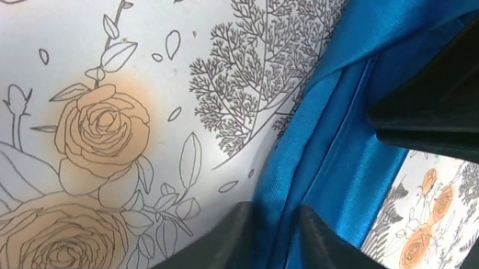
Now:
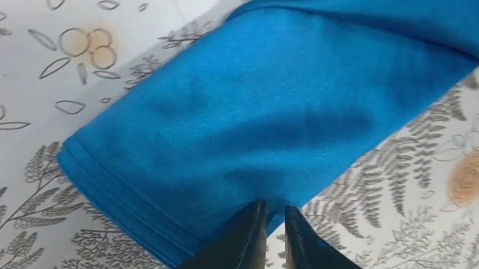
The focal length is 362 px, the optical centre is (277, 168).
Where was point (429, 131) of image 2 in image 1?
[377, 243]
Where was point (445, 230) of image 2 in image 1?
out of view
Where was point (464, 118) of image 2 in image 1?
[402, 218]
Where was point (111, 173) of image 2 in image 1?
out of view
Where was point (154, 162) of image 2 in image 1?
out of view
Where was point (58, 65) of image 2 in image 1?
out of view
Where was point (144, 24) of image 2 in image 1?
out of view
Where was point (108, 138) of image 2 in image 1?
out of view
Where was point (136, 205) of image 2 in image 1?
out of view
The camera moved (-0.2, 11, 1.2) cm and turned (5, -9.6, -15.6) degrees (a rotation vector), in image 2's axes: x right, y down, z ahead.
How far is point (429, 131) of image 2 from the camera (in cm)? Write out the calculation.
Same point in image 1: (377, 243)
Lens distortion: small
With the camera's turn undone = (377, 243) rotated by (-5, 9.6, 15.6) degrees = (418, 317)
Shift in y = 317 − 131 = 186 px
Pixels from centre = 317 − 168 = 149 px
Depth = (focal length × move down − pixels from centre × move ahead) ÷ shift = (362 × 11 − 149 × 1.2) ÷ 186 = (3982 − 178.8) ÷ 186 = 3803.2 ÷ 186 = 20.4 cm
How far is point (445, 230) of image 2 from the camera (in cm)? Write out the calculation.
Same point in image 1: out of view, so can't triangulate
Depth ≈ 24.7 cm
